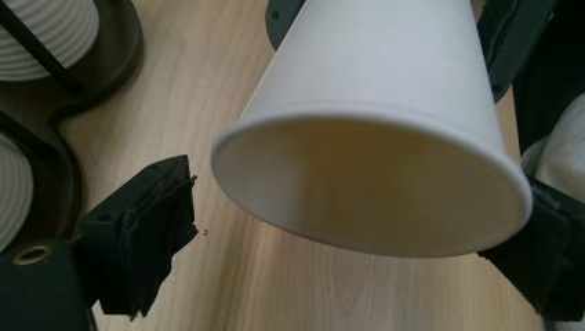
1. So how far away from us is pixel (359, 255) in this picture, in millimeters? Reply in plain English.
Estimated at 174 mm.
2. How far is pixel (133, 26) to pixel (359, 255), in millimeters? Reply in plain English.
Straight line: 194 mm.
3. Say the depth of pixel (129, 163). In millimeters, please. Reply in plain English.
It's about 166 mm away.
